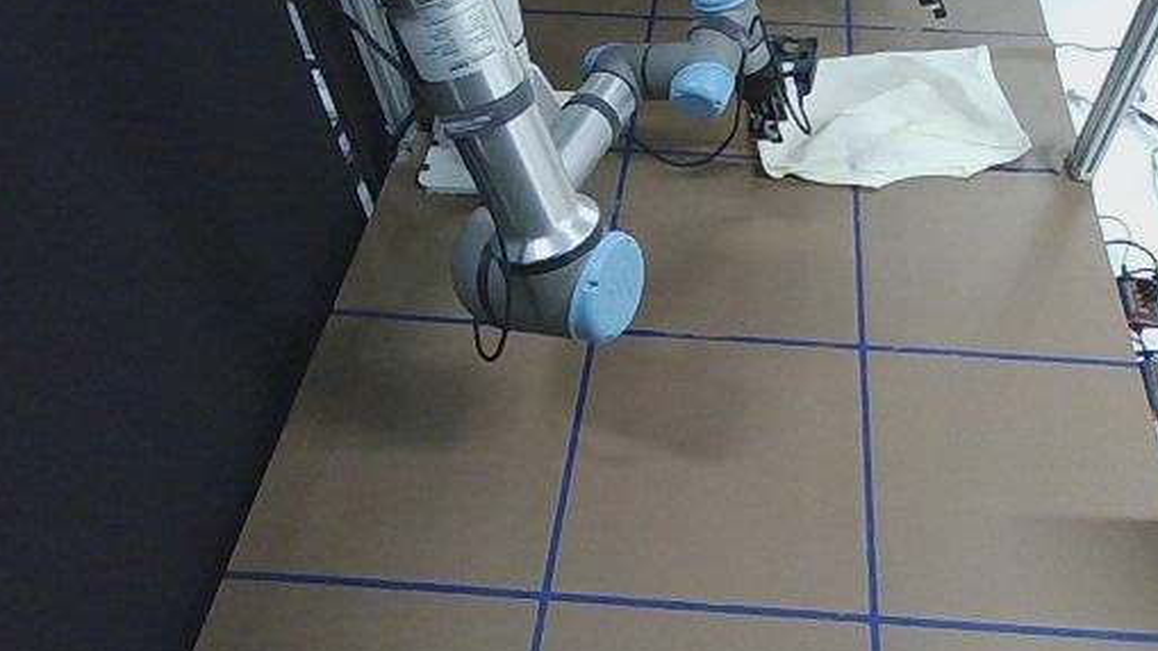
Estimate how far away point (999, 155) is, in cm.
146.5
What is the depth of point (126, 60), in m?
0.856
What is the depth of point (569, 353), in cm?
122.4
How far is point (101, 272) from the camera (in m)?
0.847
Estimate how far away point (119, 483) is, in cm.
90.1
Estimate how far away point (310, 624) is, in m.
1.001
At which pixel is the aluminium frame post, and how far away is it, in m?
(1152, 23), 1.190 m
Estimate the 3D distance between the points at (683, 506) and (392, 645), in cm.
38.3
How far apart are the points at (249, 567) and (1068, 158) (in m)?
1.388
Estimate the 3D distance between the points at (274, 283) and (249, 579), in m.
0.412
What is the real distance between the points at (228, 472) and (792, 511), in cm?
74.4
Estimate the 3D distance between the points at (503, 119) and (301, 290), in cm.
69.7
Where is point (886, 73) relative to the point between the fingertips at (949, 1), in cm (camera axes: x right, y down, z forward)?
-11.0, 12.2, 3.7
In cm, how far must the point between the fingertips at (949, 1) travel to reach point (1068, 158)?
37.7
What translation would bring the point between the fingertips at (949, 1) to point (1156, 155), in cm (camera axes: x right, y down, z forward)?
42.2, 26.8, 7.4
